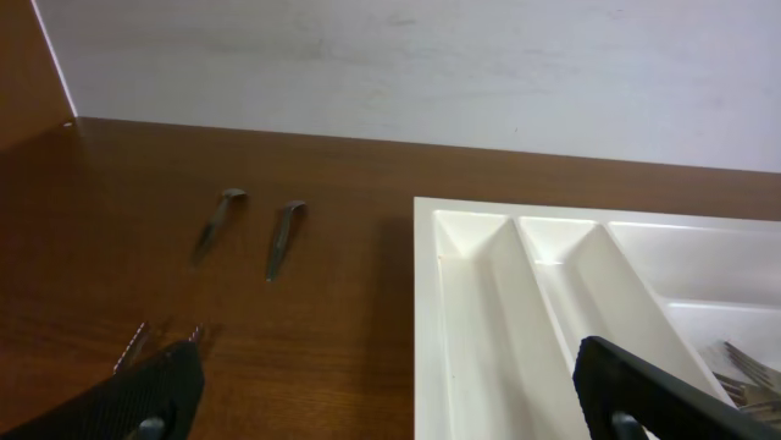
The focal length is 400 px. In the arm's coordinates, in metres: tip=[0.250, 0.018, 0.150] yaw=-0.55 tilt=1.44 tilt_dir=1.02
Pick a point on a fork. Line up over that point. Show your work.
Fork: pixel (760, 373)
Spot straight below the gripper: below the picture
Offset right in the picture ≈ 0.278 m
Offset up in the picture ≈ 0.117 m
Picture right, in the arm's axes = (cos(yaw), sin(yaw)) = (cos(-0.55), sin(-0.55)) = (0.853, -0.523)
Picture up, in the arm's axes = (-sin(yaw), cos(yaw)) = (0.523, 0.853)
Move = offset right × picture right + offset up × picture up = 0.278 × (0.853, -0.523) + 0.117 × (0.523, 0.853) = (0.298, -0.046) m
Goal = tip + move = (0.250, 0.018) + (0.298, -0.046) = (0.548, -0.028) m
Distance to move = √(0.298² + (-0.046)²) = 0.302 m
Lined up already (within 0.02 m)? 0.302 ≥ 0.02, so no
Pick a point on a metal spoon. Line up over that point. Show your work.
Metal spoon: pixel (232, 193)
Spot straight below the gripper: below the picture
Offset right in the picture ≈ -0.176 m
Offset up in the picture ≈ 0.335 m
Picture right, in the arm's axes = (cos(yaw), sin(yaw)) = (cos(-0.55), sin(-0.55)) = (0.853, -0.523)
Picture up, in the arm's axes = (-sin(yaw), cos(yaw)) = (0.523, 0.853)
Move = offset right × picture right + offset up × picture up = -0.176 × (0.853, -0.523) + 0.335 × (0.523, 0.853) = (0.025, 0.378) m
Goal = tip + move = (0.250, 0.018) + (0.025, 0.378) = (0.275, 0.396) m
Distance to move = √(0.025² + 0.378²) = 0.379 m
Lined up already (within 0.02 m)? 0.379 ≥ 0.02, so no
